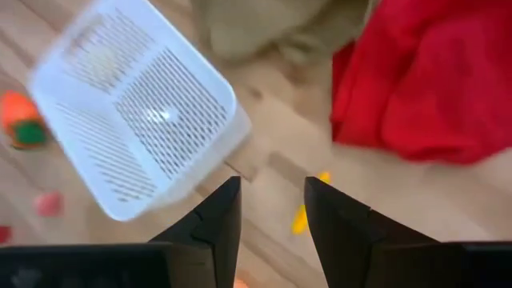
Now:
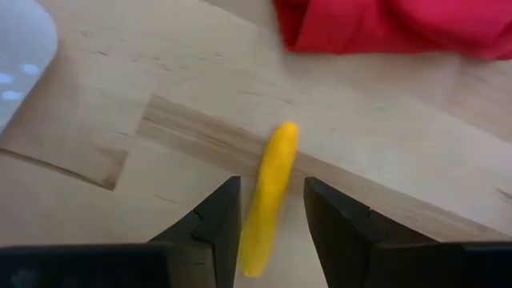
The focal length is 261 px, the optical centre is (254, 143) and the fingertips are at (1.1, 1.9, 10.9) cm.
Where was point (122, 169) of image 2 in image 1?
[256, 175]
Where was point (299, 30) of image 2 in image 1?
[338, 132]
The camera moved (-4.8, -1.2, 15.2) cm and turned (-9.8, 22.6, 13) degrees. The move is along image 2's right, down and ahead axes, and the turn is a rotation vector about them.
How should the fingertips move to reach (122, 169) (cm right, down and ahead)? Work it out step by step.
Same point in image 1: (256, 175)
Lens distortion: small
Corrected for the turn = (256, 175) rotated by (9.8, -22.6, -13) degrees = (151, 142)
Disparity in x = 151 - 122 = 29 px
Pixels from centre = 151 - 254 = -103 px
Depth = (focal length · move right - pixels from centre · move ahead) / disparity = (261 · (-4.8) - (-103) · 15.2) / 29 = (-1252.8 - (-1565.6)) / 29 = 312.8 / 29 = 10.8 cm
Right of the camera = (x - centre x) · depth / focal length = (122 - 254) · 10.8 / 261 = -5.5 cm
Down from the camera = (y - centre y) · depth / focal length = (169 - 143) · 10.8 / 261 = 1.1 cm
From the fingertips = (right, down, depth) - fingertips = (-5.5, 1.1, 10.8) - (1.1, 1.9, 10.9) = (-6.6, -0.8, -0.1) cm
Would closing now pinch that exact spot? no
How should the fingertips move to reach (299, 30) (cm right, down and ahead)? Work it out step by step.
Same point in image 1: (338, 132)
Lens distortion: small
Corrected for the turn = (338, 132) rotated by (9.8, -22.6, -13) degrees = (224, 81)
Disparity in x = 224 - 299 = -75 px
Pixels from centre = 224 - 254 = -30 px
Depth = (focal length · move right - pixels from centre · move ahead) / disparity = (261 · (-4.8) - (-30) · 15.2) / (-75) = (-1252.8 - (-456)) / (-75) = -796.8 / (-75) = 10.6 cm
Right of the camera = (x - centre x) · depth / focal length = (299 - 254) · 10.6 / 261 = 1.8 cm
Down from the camera = (y - centre y) · depth / focal length = (30 - 143) · 10.6 / 261 = -4.6 cm
From the fingertips = (right, down, depth) - fingertips = (1.8, -4.6, 10.6) - (1.1, 1.9, 10.9) = (0.7, -6.5, -0.3) cm
Would closing now pinch that exact spot? no
